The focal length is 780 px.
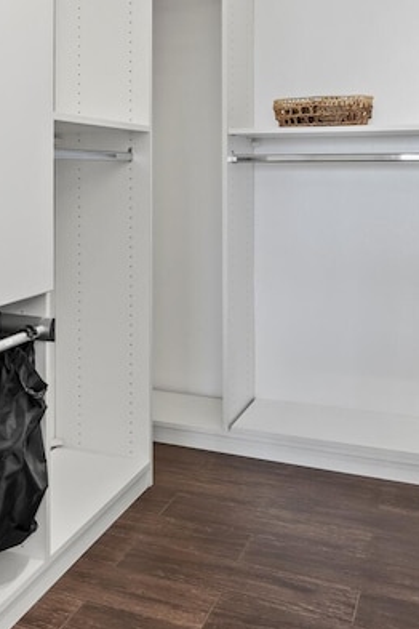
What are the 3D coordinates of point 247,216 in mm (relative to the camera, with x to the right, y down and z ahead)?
(150, -405, 3156)

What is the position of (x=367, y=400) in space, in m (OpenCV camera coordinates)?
(0.61, 0.32, 3.20)

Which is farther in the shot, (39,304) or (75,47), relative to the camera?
(75,47)

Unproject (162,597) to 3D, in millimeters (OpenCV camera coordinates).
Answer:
(-125, 689, 2101)

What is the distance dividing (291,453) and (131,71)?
1.49 metres

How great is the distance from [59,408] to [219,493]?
641 millimetres

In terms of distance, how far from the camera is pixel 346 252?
3129mm

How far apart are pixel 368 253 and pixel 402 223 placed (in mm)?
176

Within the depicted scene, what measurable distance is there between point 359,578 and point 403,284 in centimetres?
121

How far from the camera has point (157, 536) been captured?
2.41 meters

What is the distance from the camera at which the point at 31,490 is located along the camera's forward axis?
6.13 ft

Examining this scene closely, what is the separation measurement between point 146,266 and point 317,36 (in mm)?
1211

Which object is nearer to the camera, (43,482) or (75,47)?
(43,482)

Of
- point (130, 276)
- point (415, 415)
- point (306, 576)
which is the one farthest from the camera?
point (415, 415)

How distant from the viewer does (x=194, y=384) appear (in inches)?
137

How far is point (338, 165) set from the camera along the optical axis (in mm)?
3076

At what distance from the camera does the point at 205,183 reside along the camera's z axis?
131 inches

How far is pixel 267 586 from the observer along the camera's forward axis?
7.14 feet

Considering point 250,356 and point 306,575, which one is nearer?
point 306,575

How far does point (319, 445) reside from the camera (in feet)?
9.58

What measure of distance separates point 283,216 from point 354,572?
1.41m

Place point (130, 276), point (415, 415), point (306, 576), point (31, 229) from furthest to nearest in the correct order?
point (415, 415), point (130, 276), point (306, 576), point (31, 229)

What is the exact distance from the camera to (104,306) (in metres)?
2.71
